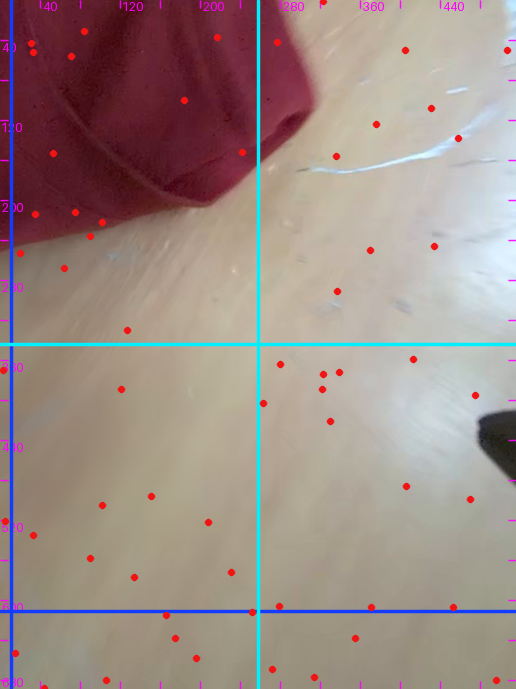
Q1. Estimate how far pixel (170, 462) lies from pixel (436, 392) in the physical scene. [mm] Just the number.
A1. 83

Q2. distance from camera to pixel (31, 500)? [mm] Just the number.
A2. 183

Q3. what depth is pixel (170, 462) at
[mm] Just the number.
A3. 187

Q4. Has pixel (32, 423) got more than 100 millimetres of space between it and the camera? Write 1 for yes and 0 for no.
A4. 1

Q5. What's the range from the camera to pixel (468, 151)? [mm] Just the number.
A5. 186

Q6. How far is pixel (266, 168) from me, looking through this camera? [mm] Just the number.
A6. 177

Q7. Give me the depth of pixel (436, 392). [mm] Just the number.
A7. 196

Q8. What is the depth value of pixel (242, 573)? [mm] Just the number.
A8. 196

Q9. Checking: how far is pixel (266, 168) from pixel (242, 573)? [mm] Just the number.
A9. 129

